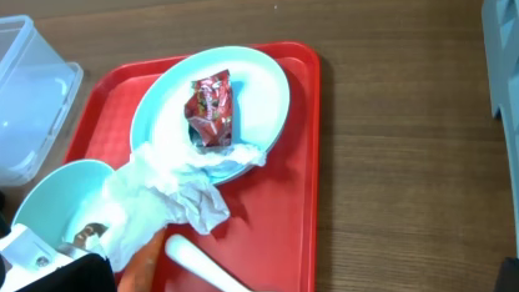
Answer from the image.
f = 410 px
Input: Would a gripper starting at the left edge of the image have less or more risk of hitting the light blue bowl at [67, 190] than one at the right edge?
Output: more
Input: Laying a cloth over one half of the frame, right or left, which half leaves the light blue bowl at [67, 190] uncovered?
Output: right
